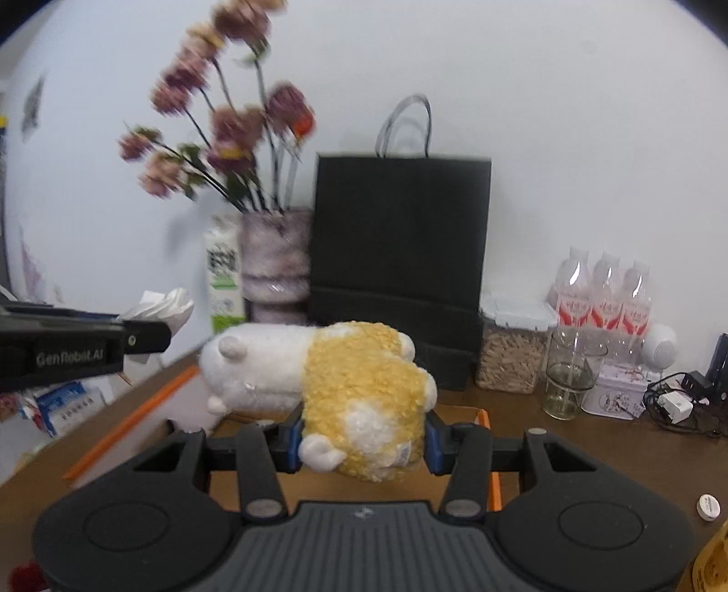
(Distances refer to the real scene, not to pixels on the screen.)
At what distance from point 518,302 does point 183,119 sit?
0.80m

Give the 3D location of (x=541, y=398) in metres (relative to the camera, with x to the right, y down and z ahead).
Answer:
(0.268, 0.106, 0.460)

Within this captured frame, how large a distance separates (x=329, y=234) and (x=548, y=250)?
34.8cm

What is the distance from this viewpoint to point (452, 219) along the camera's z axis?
409 mm

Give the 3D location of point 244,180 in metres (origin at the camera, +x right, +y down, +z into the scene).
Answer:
(-0.182, -0.222, 0.451)

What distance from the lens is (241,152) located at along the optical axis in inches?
14.93

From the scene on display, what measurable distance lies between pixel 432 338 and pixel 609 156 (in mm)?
427

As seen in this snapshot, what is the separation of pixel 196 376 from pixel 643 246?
2.297 ft

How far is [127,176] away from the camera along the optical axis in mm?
697

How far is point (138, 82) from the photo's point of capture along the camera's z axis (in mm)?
584

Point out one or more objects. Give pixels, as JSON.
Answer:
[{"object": "box", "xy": [494, 483]}, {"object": "brown table", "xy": [592, 451]}, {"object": "glass", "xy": [569, 383]}]

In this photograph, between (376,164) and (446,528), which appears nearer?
(446,528)

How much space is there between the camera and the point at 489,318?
1.437ft

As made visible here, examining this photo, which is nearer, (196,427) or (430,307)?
(196,427)

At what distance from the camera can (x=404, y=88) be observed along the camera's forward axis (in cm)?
45.5

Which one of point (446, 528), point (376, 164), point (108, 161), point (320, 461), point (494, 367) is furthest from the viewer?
point (108, 161)

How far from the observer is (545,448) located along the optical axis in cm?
7.9

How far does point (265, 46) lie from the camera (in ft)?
0.88
